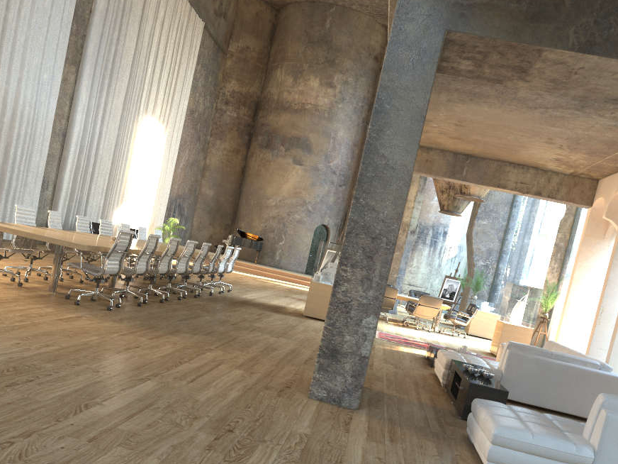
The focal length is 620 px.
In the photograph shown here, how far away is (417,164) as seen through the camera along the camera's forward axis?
1299 centimetres

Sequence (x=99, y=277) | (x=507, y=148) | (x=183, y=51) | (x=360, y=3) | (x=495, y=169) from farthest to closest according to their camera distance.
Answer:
1. (x=360, y=3)
2. (x=183, y=51)
3. (x=495, y=169)
4. (x=507, y=148)
5. (x=99, y=277)

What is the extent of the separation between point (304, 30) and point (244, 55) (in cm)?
286

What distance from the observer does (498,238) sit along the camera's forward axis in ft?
62.4

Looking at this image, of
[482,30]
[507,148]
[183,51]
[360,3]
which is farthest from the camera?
[360,3]

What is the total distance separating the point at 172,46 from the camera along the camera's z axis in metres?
21.3

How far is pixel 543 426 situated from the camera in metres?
4.44

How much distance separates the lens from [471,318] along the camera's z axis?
15.5 m

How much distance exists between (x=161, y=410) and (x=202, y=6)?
2210 cm

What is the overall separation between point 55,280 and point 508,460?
6.26 m

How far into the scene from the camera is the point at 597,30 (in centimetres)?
524

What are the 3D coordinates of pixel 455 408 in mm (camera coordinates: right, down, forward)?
(1512, 1814, 6315)

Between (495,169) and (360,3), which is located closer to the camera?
(495,169)

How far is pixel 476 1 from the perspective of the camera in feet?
17.6

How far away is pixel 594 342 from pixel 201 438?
8.88 m

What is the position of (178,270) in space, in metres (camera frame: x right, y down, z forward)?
(-2.21, 0.66, 10.50)

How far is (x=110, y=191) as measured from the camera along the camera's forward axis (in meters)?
18.6

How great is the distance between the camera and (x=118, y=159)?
18741 millimetres

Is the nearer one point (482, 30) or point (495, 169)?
point (482, 30)

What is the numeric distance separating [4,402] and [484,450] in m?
3.18

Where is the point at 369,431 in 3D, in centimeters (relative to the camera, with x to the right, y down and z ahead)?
(47, 152, 464)

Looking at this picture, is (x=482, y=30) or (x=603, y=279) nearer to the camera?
(x=482, y=30)

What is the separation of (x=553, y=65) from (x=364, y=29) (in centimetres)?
2300
